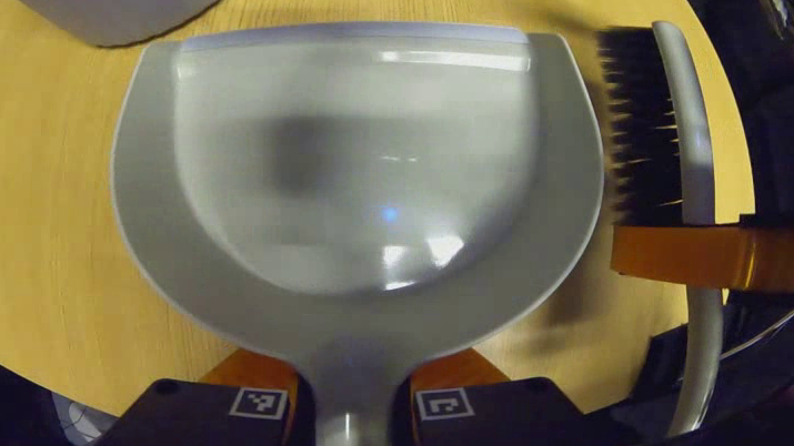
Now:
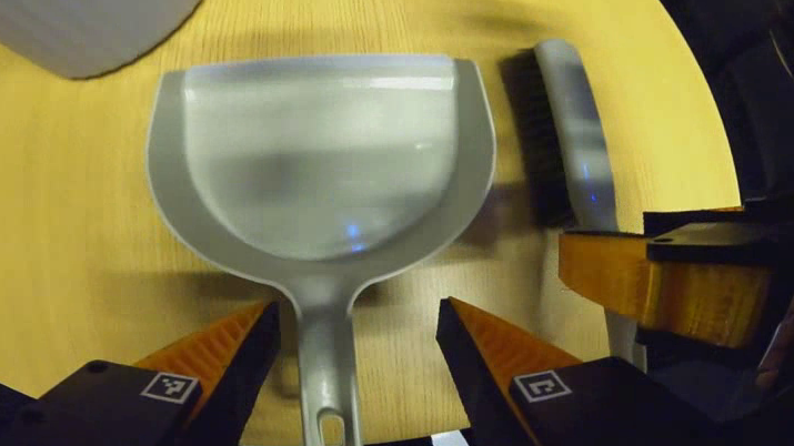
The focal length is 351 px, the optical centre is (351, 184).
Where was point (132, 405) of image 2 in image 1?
on the gripper
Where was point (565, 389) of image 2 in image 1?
on the gripper
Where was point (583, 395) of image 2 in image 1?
on the gripper
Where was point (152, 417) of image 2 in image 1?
on the gripper
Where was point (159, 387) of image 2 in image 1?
on the gripper
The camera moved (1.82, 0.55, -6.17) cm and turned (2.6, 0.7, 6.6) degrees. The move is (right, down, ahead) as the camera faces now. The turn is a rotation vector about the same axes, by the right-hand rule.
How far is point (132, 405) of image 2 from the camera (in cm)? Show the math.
In image 1: it moves with the camera, so can't triangulate
Depth: about 5.6 cm
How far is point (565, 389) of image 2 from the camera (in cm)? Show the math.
In image 1: it moves with the camera, so can't triangulate
Depth: about 6.2 cm
